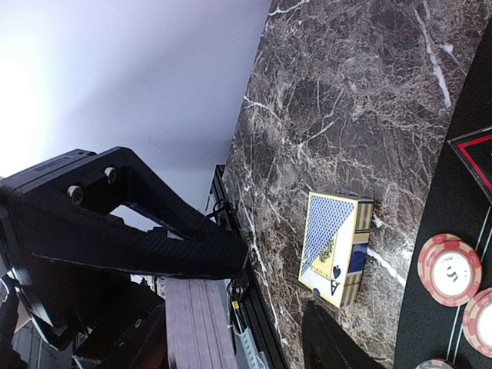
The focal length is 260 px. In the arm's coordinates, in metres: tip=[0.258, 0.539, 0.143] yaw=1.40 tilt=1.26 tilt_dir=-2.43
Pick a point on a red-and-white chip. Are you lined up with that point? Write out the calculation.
Red-and-white chip: pixel (451, 272)
Going straight down, the gripper lands at: (417, 276)
Gap right in the image ≈ 0.029 m
Gap up in the image ≈ 0.004 m
Image right, in the arm's axes = (cos(yaw), sin(yaw)) = (cos(1.40), sin(1.40)) = (0.170, 0.985)
Image up, in the arm's axes = (-sin(yaw), cos(yaw)) = (-0.985, 0.170)
Move = gap right * image right + gap up * image up = 0.029 * (0.170, 0.985) + 0.004 * (-0.985, 0.170) = (0.001, 0.029) m
New position = tip + move = (0.258, 0.539) + (0.001, 0.029) = (0.259, 0.568) m
Length of the move = sqrt(0.001^2 + 0.029^2) = 0.029 m
Lined up (within 0.02 m)? 0.029 >= 0.02, so no
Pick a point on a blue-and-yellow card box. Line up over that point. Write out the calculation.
Blue-and-yellow card box: pixel (337, 234)
Going straight down, the gripper lands at: (417, 276)
Gap right in the image ≈ -0.066 m
Gap up in the image ≈ 0.033 m
Image right, in the arm's axes = (cos(yaw), sin(yaw)) = (cos(1.40), sin(1.40)) = (0.170, 0.985)
Image up, in the arm's axes = (-sin(yaw), cos(yaw)) = (-0.985, 0.170)
Move = gap right * image right + gap up * image up = -0.066 * (0.170, 0.985) + 0.033 * (-0.985, 0.170) = (-0.044, -0.059) m
New position = tip + move = (0.258, 0.539) + (-0.044, -0.059) = (0.214, 0.480) m
Length of the move = sqrt((-0.044)^2 + (-0.059)^2) = 0.074 m
Lined up to begin with (within 0.02 m)? 0.074 >= 0.02, so no
